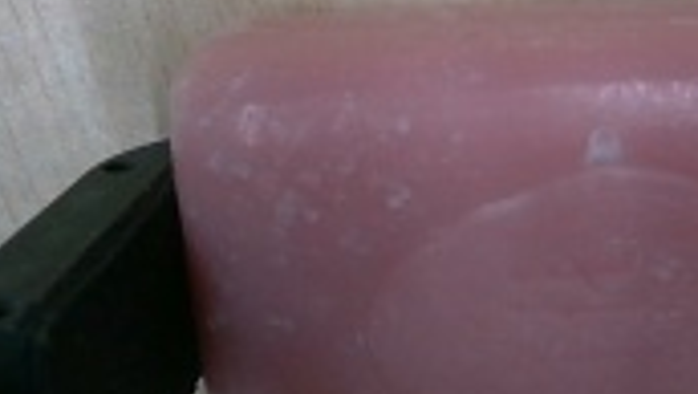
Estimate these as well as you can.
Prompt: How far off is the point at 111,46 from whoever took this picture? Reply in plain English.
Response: Looks like 10.4 centimeters.

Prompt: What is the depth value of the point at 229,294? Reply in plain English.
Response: Roughly 7.8 centimeters.

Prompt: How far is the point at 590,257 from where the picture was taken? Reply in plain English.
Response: Somewhere near 7.1 centimeters.

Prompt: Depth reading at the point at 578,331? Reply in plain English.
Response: It's roughly 7.4 centimeters from the lens.

